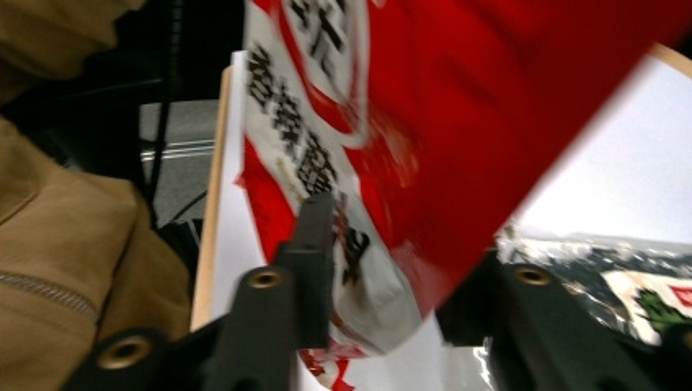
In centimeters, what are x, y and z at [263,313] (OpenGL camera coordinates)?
(-1.4, -2.0, -6.1)

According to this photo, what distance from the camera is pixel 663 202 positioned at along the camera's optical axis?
0.271m

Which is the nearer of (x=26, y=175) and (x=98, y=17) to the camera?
(x=26, y=175)

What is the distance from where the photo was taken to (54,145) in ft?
1.207

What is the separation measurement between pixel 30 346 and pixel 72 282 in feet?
0.106

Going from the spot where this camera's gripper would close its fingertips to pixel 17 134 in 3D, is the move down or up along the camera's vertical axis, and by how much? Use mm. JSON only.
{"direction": "up", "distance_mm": 54}

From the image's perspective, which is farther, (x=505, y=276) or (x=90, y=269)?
(x=90, y=269)

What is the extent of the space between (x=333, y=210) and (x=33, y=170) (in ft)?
0.838

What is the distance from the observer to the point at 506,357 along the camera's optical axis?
0.071 metres

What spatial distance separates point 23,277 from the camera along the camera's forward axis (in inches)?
6.44

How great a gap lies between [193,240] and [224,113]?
132mm

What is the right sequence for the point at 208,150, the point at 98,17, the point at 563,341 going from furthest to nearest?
1. the point at 208,150
2. the point at 98,17
3. the point at 563,341

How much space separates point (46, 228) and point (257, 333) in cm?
20.1

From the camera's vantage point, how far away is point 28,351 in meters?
0.154

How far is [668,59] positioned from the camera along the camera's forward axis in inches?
17.76

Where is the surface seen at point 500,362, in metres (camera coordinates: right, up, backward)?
(0.033, -0.035, -0.074)

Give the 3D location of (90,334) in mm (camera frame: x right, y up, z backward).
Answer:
(-129, -70, -179)

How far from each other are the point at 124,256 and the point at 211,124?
124.5 cm

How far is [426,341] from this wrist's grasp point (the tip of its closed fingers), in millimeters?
125

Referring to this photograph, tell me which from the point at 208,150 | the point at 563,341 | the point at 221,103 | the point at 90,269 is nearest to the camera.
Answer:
the point at 563,341

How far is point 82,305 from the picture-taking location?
178mm

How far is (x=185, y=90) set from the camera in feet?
4.209

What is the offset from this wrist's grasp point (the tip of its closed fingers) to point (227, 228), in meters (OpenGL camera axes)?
(-0.096, -0.015, -0.149)

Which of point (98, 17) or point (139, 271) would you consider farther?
point (98, 17)

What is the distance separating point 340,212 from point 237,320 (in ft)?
0.158

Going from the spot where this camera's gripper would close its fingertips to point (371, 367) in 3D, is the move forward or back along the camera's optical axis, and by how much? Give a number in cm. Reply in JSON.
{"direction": "forward", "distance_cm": 8.3}

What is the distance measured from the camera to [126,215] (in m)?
0.248
